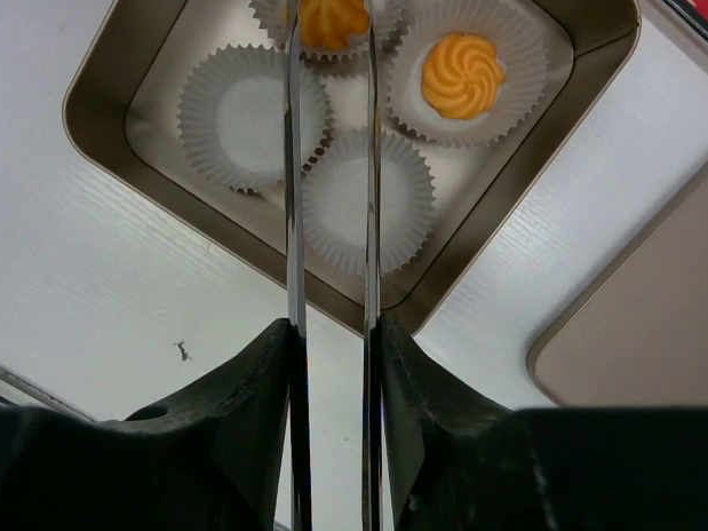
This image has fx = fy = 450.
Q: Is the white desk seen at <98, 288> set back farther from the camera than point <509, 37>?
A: Yes.
